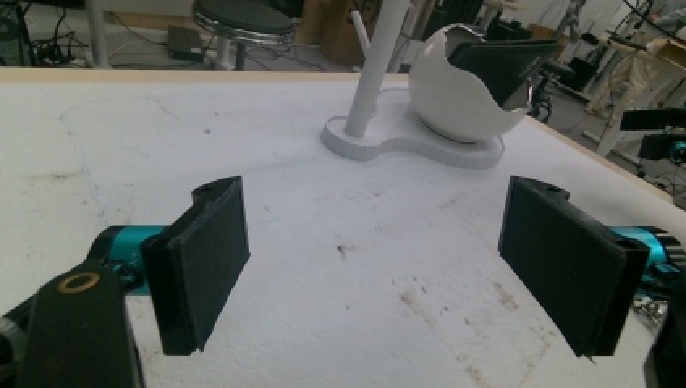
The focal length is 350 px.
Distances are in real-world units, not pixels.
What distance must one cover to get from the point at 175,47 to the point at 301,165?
1.999 m

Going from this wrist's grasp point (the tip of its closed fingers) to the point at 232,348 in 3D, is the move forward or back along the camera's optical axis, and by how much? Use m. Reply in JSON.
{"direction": "forward", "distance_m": 0.046}

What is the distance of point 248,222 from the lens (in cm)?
22.6

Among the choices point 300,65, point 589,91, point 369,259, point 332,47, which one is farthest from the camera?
point 589,91

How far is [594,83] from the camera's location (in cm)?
365.4

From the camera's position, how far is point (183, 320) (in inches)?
2.68

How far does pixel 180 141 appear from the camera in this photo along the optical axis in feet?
0.893

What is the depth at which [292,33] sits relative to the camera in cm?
112.2

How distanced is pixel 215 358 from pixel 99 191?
0.130 meters

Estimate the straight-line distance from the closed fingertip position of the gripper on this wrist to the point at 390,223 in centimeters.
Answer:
15.4

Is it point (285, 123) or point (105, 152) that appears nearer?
point (105, 152)

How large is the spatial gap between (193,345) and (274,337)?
0.351ft

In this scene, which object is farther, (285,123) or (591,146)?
(591,146)

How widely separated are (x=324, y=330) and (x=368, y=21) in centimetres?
265.0

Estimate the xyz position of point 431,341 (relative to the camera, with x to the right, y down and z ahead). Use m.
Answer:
(0.048, 0.082, 0.193)

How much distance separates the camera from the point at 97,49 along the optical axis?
1460mm

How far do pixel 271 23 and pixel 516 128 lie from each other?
838 millimetres

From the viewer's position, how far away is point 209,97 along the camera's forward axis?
0.341 meters

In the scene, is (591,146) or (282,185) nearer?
(282,185)

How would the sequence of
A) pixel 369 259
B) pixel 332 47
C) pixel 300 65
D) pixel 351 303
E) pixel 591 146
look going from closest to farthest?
pixel 351 303
pixel 369 259
pixel 300 65
pixel 332 47
pixel 591 146

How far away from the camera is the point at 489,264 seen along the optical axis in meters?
0.260

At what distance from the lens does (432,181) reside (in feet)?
1.091

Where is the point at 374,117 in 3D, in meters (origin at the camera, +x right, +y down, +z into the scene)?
(0.034, -0.084, 0.384)

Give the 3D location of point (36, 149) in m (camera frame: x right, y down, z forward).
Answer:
(-0.196, -0.029, 0.223)

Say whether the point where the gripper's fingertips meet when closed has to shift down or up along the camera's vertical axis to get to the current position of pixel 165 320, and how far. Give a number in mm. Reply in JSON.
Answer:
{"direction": "down", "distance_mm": 17}

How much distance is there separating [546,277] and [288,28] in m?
1.171

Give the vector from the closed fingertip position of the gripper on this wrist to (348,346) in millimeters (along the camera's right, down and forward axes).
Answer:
(-7, 70, 63)
